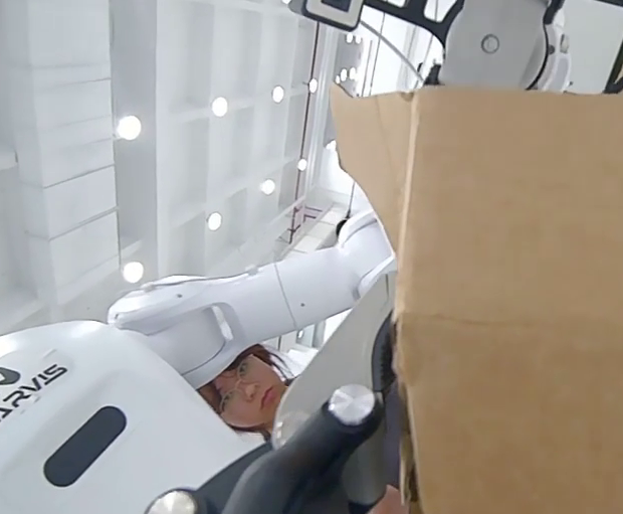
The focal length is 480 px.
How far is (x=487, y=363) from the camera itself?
62 millimetres

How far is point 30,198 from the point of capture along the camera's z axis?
4718 mm

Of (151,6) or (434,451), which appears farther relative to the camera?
(151,6)

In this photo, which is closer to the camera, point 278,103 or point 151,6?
point 151,6

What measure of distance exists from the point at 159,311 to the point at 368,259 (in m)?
0.241

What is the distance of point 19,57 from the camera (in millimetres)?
4305

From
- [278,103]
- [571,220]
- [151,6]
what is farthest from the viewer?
[278,103]

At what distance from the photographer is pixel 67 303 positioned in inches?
199.57

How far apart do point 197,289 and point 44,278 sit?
489.3cm

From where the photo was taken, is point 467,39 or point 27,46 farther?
point 27,46

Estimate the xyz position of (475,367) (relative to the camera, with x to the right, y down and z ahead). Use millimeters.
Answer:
(22, 15, 62)

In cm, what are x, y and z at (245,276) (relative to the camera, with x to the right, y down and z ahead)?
(-7.6, 2.3, 59.4)

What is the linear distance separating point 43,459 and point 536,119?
0.374 meters

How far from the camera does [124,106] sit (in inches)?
207.51

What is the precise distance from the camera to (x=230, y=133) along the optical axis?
21.454ft

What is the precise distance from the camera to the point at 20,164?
4644mm

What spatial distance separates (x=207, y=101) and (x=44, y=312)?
285.5 centimetres

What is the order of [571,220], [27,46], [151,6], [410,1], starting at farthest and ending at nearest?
1. [151,6]
2. [27,46]
3. [410,1]
4. [571,220]

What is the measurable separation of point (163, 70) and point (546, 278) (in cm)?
589.5

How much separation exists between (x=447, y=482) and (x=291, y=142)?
768.6 centimetres

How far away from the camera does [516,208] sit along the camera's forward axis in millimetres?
83

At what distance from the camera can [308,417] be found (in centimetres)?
8.5

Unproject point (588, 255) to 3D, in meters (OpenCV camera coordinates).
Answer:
(0.045, 0.000, 0.072)
